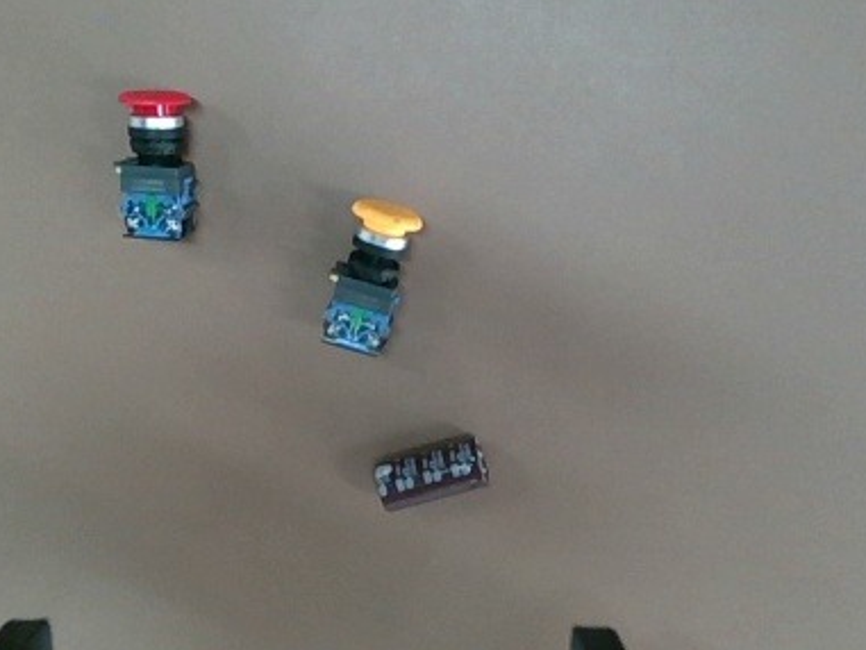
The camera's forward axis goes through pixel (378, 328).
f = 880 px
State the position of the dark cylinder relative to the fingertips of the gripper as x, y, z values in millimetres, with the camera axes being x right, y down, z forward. (42, 22, 341)
